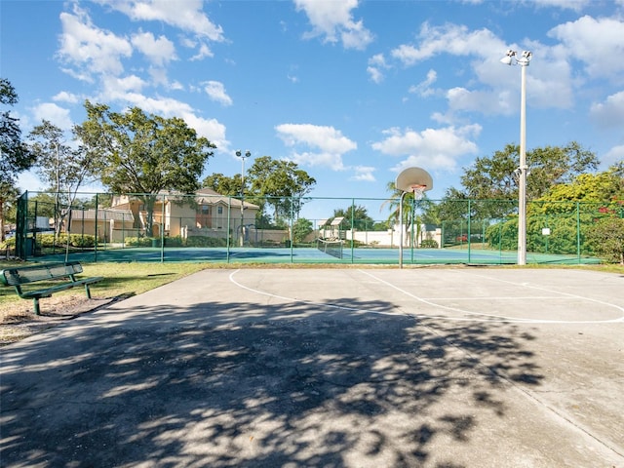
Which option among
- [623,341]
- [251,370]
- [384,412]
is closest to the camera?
[384,412]

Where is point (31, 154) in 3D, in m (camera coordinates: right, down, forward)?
(-15.92, -4.51, 19.56)

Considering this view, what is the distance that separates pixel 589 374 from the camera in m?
3.61

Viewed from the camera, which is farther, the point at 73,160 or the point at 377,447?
the point at 73,160

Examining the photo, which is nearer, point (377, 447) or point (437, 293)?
point (377, 447)

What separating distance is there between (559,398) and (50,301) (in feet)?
28.3

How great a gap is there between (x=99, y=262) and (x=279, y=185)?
3690 centimetres

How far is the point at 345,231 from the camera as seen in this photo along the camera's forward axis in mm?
28906

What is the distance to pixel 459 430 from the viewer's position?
2566 millimetres

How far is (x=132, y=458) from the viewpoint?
2238mm

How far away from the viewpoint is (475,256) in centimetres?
2356

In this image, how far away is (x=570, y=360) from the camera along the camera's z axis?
158 inches

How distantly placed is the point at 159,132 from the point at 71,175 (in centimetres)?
1012

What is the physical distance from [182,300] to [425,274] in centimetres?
916

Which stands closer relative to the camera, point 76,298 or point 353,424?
point 353,424

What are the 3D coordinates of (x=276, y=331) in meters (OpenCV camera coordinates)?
(-0.53, 1.46, 5.17)

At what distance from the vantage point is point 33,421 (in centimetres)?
269

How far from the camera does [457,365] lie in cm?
385

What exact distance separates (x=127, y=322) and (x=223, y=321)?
5.08 ft

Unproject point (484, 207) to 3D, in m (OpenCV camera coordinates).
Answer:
(12.90, -2.01, 25.83)

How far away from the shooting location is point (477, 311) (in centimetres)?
654

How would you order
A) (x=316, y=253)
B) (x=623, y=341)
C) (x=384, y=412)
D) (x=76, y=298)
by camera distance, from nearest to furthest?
(x=384, y=412), (x=623, y=341), (x=76, y=298), (x=316, y=253)

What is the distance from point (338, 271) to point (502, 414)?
11.5m
